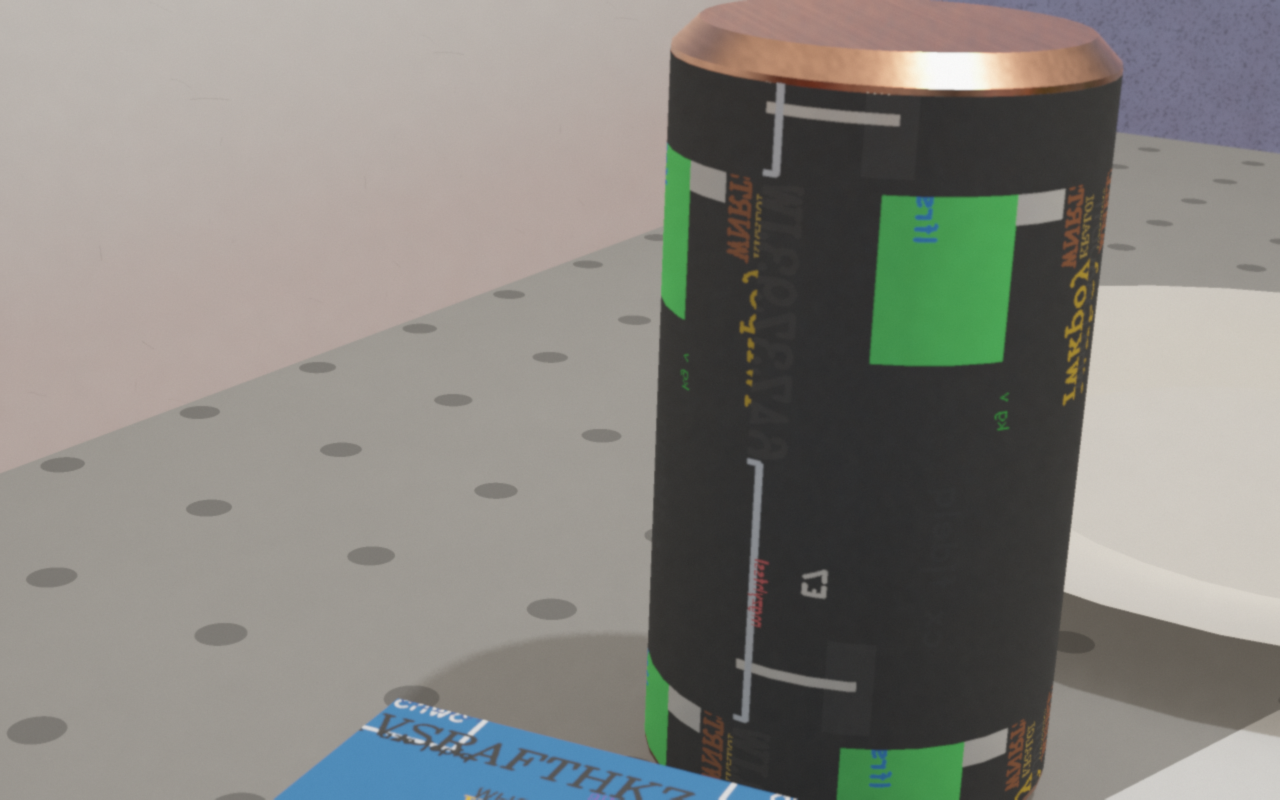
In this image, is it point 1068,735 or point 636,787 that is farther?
point 1068,735

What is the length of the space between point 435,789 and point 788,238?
0.09 m

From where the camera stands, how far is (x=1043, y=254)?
26.6cm

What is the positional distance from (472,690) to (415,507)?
3.40 inches

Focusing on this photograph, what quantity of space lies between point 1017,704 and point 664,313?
0.262 feet

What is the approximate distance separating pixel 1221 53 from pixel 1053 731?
2.63 metres

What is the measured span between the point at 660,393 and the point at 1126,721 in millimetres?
109

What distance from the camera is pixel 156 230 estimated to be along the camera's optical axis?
58.1 centimetres

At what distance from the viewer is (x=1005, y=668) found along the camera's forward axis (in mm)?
287

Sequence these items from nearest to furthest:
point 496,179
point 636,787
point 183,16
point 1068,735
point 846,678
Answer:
point 636,787, point 846,678, point 1068,735, point 183,16, point 496,179

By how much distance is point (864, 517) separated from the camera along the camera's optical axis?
0.27 metres

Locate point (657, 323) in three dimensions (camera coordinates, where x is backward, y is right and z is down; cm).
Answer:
(-55.8, 0.5, -2.2)

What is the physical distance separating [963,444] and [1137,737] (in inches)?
3.56

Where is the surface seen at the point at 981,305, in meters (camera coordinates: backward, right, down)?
(-0.264, 0.047, -0.013)

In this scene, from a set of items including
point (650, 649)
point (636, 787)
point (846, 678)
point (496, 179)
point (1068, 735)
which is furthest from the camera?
point (496, 179)

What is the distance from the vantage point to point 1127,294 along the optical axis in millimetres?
542

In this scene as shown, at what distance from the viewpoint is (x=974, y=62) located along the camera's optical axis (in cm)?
25.5

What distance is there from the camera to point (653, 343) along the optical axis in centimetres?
53.9

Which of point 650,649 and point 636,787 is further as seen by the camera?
point 650,649

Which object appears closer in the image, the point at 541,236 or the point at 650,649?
the point at 650,649

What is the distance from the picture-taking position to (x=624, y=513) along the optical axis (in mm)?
420

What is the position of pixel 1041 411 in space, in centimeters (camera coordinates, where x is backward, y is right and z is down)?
(-27.5, 5.7, 0.2)

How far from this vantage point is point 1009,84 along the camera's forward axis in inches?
10.02
